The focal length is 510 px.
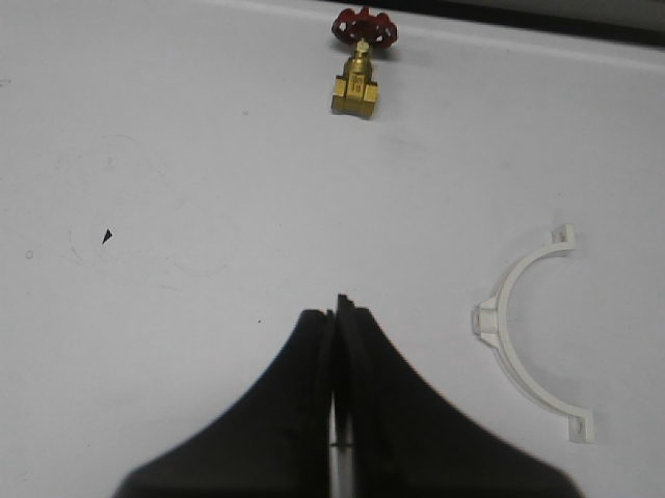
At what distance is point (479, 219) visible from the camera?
39.5 cm

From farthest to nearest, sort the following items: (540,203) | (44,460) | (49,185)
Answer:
(540,203) > (49,185) > (44,460)

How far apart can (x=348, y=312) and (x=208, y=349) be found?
0.24 metres

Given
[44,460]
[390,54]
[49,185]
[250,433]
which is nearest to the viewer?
[250,433]

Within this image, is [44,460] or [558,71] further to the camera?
[558,71]

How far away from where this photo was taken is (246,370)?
13.40 inches

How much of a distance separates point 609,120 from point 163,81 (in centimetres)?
37.1

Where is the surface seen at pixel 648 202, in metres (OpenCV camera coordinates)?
(0.253, -0.019, 0.412)

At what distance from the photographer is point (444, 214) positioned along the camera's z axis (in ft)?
1.29

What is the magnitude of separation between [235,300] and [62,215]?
13.7cm

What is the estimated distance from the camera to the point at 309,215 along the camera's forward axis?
38.3 cm

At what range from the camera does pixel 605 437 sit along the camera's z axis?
347 millimetres

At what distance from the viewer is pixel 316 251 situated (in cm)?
37.4

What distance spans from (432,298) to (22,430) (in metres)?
0.28

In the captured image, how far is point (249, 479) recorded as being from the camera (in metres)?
0.06

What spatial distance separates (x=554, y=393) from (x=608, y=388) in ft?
0.13

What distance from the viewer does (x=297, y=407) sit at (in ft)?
0.26

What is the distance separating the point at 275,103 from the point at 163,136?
0.09m

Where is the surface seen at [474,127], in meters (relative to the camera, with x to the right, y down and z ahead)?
(0.116, -0.082, 0.422)

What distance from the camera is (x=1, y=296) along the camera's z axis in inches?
13.41

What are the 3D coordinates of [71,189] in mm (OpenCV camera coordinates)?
(-189, -26, 370)

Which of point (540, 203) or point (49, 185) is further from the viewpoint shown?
point (540, 203)

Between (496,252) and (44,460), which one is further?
(496,252)
